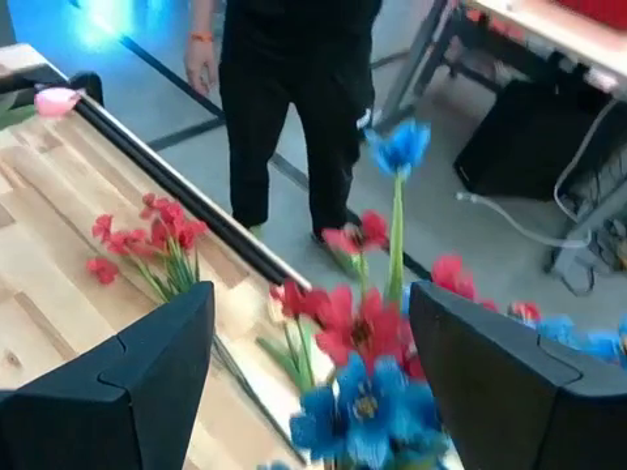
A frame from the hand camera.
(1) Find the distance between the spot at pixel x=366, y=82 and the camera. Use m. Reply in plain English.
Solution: 1.1 meters.
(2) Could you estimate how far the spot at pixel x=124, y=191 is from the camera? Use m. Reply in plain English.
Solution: Estimated at 0.6 meters.
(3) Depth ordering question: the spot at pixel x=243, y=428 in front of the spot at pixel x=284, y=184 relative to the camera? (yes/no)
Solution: Yes.
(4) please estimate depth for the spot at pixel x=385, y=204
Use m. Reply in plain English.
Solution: I'd say 2.1 meters.
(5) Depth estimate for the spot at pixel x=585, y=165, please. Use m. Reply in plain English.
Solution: That's 2.3 meters.
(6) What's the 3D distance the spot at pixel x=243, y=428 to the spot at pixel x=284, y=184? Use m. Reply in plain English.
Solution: Close to 1.6 meters.
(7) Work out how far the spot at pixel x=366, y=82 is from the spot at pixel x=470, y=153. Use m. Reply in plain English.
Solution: 1.5 meters
